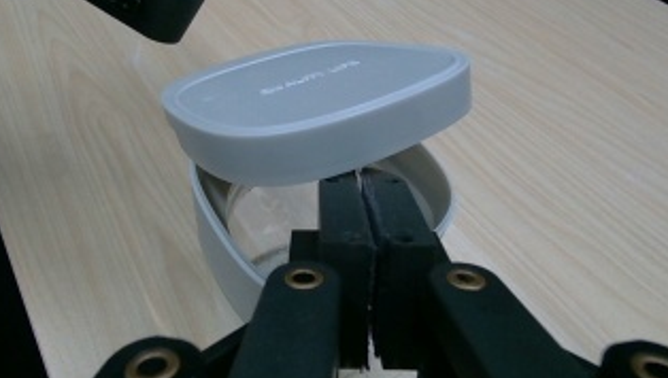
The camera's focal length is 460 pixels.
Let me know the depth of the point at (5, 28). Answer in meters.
About 0.326 meters.
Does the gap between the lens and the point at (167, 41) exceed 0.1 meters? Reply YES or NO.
YES.
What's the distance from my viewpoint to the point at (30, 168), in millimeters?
About 254 millimeters.
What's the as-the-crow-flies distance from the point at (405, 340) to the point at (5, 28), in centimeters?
About 38.1 centimeters.
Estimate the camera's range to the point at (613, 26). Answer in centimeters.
About 42.6 centimeters.
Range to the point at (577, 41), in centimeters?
About 40.4 centimeters.
